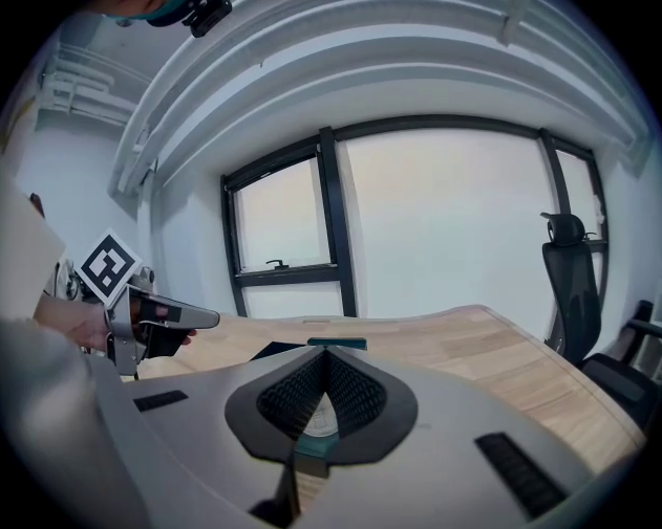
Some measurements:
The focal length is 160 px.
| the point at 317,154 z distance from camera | 0.823 metres |
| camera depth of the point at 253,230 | 1.060 metres |
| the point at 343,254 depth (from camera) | 0.833 metres |
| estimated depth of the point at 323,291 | 0.950 metres |
